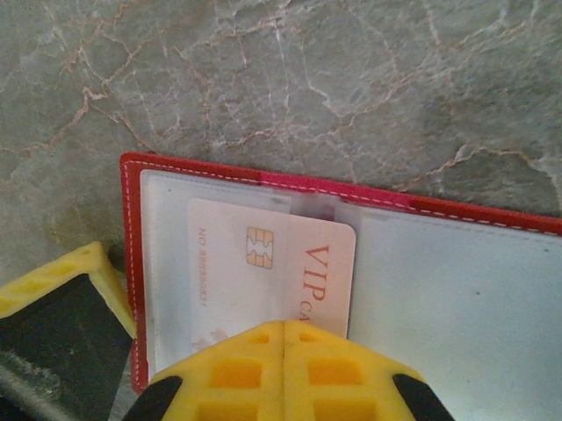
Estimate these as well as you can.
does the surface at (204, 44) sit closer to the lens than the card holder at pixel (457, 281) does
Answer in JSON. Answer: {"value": false}
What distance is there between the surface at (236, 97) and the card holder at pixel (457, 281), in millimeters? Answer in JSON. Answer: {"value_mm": 79}
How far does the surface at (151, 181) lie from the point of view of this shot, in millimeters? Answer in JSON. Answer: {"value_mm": 122}
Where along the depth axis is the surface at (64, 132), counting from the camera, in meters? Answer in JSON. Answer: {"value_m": 0.147}
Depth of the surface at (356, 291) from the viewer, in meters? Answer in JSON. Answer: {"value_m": 0.094}
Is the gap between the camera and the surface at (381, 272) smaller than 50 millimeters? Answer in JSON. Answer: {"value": false}
